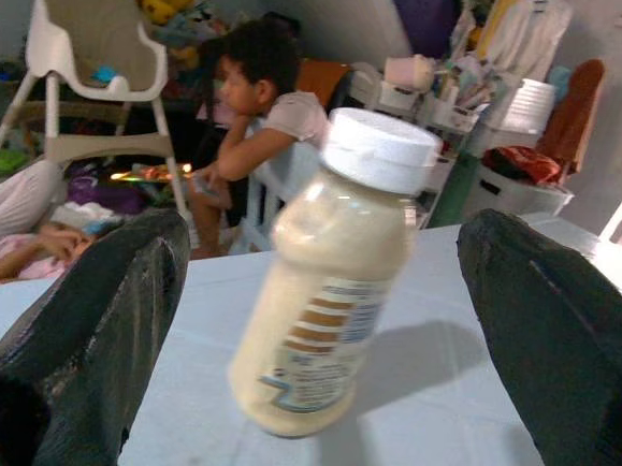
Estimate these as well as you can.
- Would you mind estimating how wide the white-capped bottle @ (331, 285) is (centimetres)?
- roughly 4.8 centimetres
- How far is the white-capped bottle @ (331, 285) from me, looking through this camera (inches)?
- That's 6.3 inches.
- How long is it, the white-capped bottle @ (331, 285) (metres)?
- It measures roughly 0.144 metres.
